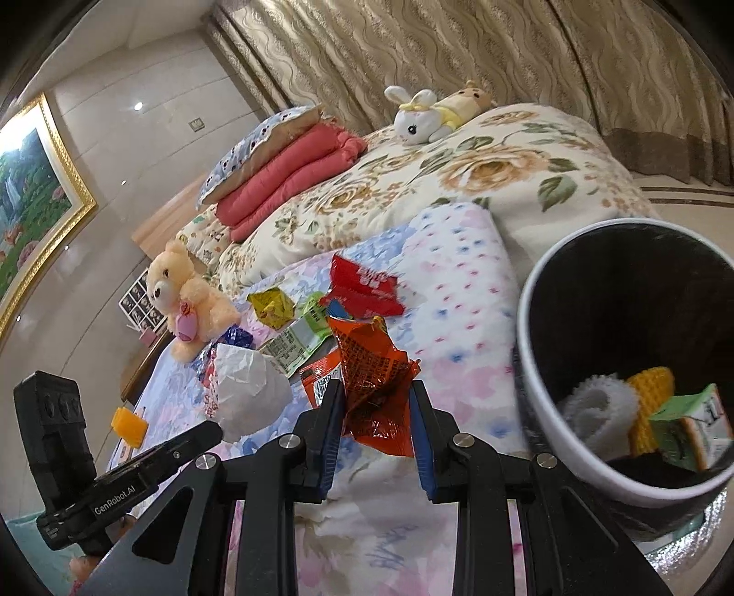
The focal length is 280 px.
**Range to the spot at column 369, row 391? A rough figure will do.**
Approx. 113 mm.

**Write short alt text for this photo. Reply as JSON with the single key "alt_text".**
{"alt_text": "A black gripper near crumpled wrappers on a floral bed, with a round bin to the right"}

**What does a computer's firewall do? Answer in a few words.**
Filters network traffic

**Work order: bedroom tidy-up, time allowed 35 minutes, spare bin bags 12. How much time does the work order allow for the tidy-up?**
The work order allows 35 minutes.

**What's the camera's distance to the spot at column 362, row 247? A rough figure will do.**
Approx. 418 mm.

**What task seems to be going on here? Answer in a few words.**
Clearing trash off a bed

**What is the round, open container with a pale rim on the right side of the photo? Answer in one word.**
Bin

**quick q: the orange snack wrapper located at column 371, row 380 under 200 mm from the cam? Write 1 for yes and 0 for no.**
1

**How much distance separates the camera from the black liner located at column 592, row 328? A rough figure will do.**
Approx. 195 mm.

